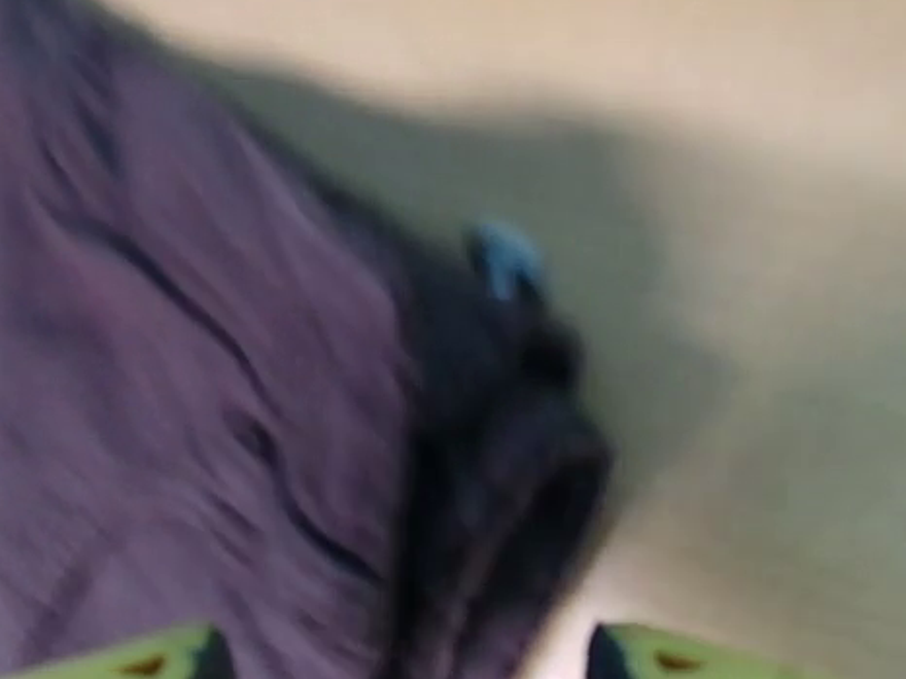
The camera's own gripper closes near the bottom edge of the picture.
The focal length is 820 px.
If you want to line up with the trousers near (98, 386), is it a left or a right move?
left
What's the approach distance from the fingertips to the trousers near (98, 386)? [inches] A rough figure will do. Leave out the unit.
4
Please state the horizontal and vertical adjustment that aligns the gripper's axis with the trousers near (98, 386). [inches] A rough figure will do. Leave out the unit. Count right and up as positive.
(-3, -1)
